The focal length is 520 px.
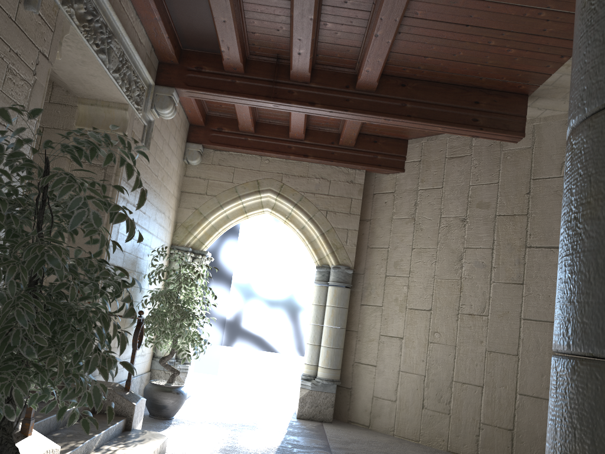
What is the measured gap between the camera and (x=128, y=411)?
3837mm

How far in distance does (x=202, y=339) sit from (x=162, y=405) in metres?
0.71

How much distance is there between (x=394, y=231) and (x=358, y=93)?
1.90m

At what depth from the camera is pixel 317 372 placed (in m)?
6.05

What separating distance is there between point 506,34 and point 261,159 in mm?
3133

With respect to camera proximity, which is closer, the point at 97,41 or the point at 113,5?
the point at 97,41

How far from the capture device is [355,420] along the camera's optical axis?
19.4 feet

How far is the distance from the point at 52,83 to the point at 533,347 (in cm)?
464

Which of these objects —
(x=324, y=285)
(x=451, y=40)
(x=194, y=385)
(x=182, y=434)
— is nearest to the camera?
(x=451, y=40)

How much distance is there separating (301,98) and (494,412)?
134 inches

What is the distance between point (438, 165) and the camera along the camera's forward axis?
5.82m

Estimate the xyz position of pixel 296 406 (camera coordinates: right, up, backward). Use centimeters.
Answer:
(-7, -187, -631)

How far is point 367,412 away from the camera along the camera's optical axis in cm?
583

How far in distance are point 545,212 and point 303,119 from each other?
2554mm

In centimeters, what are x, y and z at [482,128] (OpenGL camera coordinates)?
(160, 109, -464)

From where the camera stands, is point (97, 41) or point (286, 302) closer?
point (97, 41)

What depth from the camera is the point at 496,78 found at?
4489 mm

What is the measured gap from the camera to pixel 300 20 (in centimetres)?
371

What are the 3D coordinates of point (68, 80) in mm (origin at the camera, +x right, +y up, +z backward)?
(-1674, 1223, -3750)

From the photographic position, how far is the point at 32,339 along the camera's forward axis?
4.96 feet

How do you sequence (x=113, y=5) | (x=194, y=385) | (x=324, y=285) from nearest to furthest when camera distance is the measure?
1. (x=113, y=5)
2. (x=324, y=285)
3. (x=194, y=385)

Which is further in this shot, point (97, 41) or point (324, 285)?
point (324, 285)

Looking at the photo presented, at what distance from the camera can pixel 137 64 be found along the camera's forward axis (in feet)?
13.4
